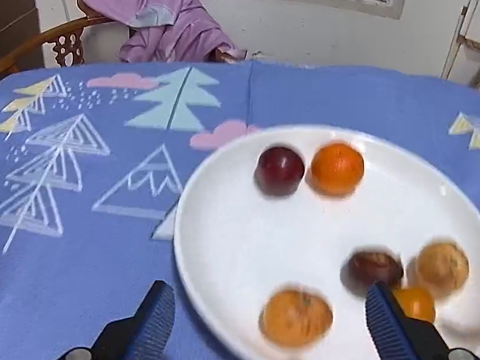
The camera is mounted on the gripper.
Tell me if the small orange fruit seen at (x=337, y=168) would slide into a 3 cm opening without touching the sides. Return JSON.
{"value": false}
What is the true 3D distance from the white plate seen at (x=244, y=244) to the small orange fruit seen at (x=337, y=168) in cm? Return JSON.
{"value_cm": 10.2}
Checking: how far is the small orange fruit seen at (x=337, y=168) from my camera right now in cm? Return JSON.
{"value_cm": 29.7}
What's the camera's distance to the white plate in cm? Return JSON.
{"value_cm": 26.7}
